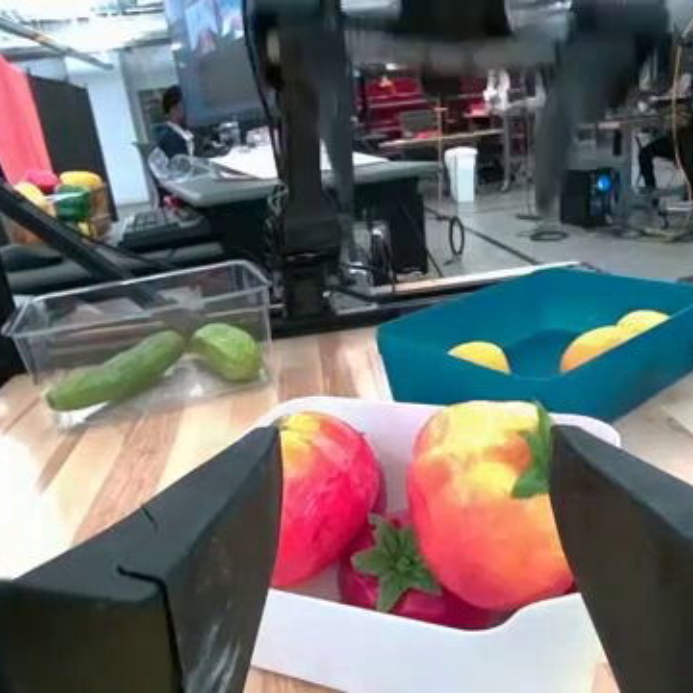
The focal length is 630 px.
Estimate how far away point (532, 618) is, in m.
0.213
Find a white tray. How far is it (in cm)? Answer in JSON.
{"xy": [347, 647], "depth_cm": 25.6}
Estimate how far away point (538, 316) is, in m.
0.688
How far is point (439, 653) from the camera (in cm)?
23.6
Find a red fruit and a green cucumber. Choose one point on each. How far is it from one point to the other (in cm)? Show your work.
Red fruit: at (332, 468), depth ≈ 30.2 cm
Green cucumber: at (126, 376), depth ≈ 57.9 cm
Gap in the image plane ≈ 20.1 cm
Depth gap = 57.9 − 30.2 = 27.7 cm
Straight-line distance = √(gap in the image plane² + depth gap²) = √(20.1² + 27.7²) = 34.2 cm
